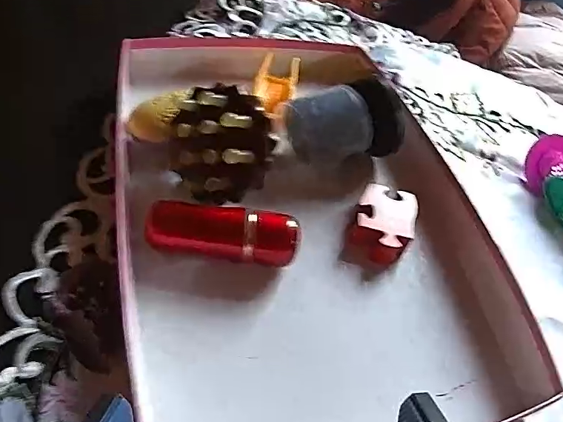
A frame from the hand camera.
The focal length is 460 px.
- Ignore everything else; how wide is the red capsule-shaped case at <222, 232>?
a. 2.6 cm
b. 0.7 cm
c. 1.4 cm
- a. 2.6 cm
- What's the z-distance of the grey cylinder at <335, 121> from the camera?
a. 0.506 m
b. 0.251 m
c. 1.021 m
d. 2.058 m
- b. 0.251 m
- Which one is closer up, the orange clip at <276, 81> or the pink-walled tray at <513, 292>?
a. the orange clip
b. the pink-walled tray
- b. the pink-walled tray
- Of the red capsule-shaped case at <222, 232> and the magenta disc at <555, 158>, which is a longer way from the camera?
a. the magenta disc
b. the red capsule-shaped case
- a. the magenta disc
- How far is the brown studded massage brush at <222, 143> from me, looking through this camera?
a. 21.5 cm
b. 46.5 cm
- a. 21.5 cm
